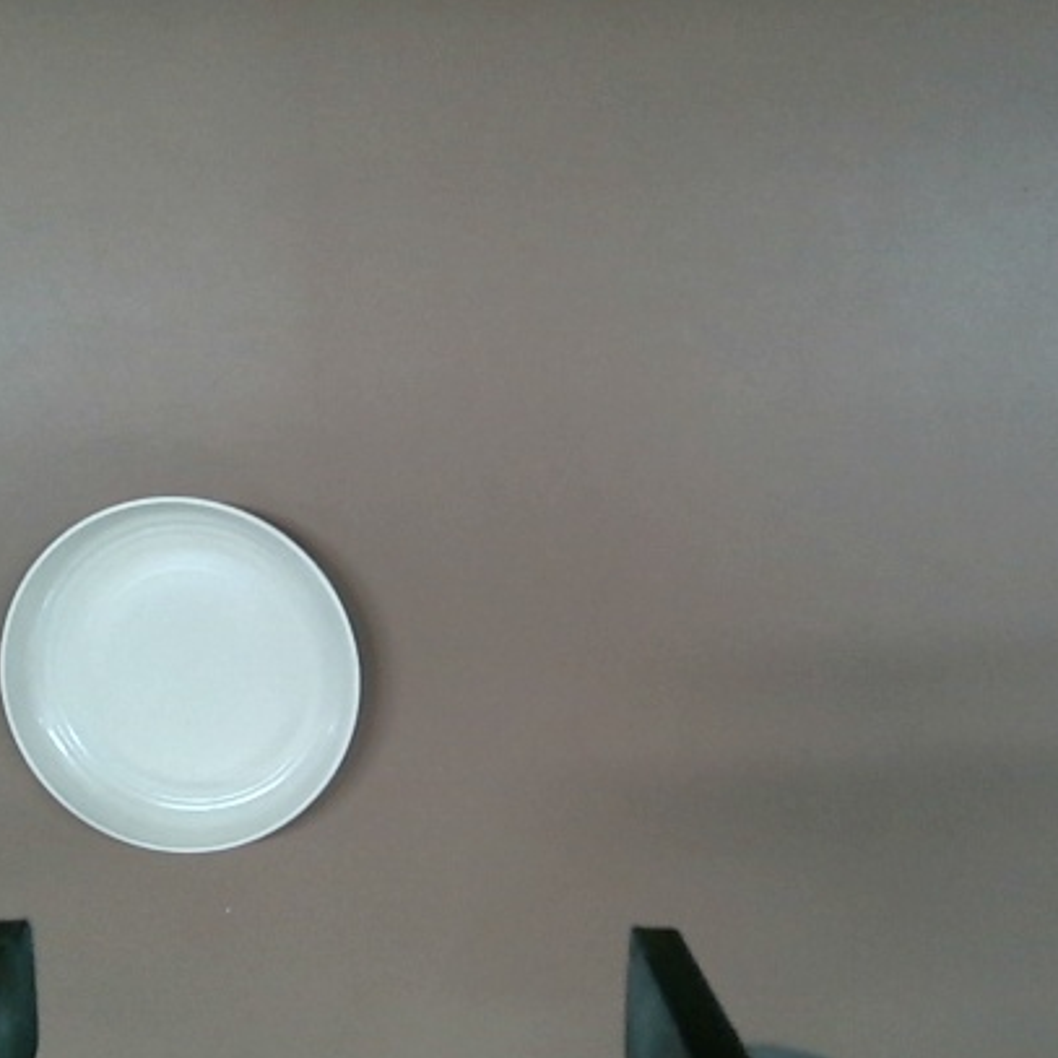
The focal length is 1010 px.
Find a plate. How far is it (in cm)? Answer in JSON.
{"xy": [178, 643], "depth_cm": 56.4}
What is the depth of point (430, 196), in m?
0.529
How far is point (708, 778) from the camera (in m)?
0.565
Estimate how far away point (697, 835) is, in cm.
57.0
